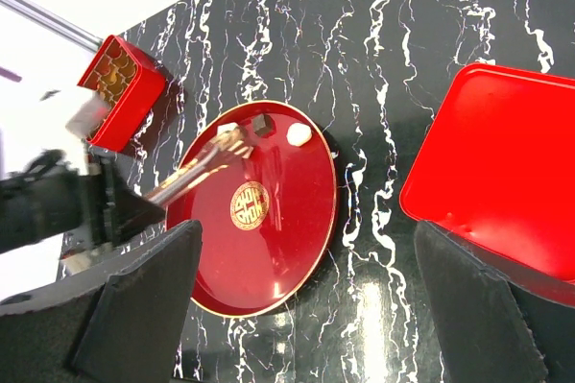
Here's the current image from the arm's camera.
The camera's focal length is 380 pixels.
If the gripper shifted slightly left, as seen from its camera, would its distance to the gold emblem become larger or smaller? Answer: smaller
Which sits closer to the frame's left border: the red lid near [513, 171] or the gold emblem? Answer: the gold emblem
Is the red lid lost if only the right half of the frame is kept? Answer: no
